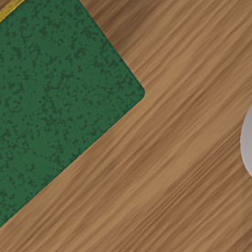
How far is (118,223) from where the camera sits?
26.3cm

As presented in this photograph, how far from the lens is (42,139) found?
19.5 cm

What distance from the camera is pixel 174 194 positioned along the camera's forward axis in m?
0.274

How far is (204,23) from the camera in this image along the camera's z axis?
261 mm

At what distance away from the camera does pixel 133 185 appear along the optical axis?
0.262m

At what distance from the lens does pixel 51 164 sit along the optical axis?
7.81 inches
